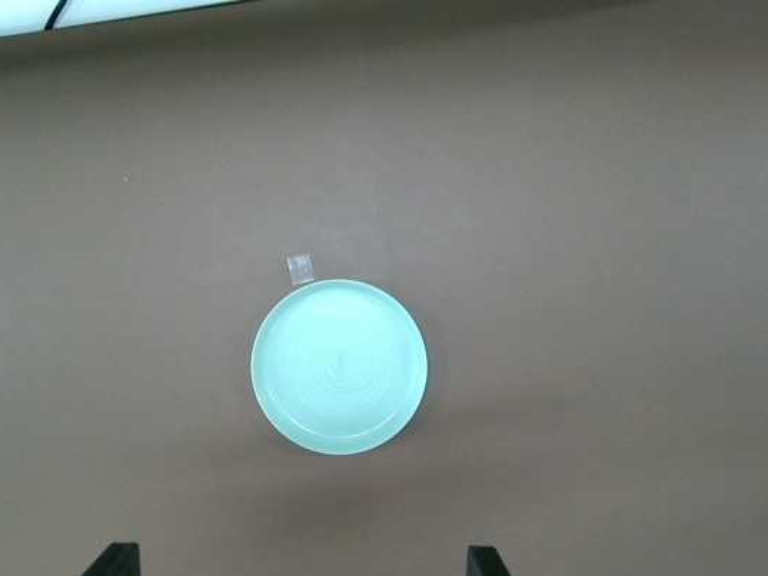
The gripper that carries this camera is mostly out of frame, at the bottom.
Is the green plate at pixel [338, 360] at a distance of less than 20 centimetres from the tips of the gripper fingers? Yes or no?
no
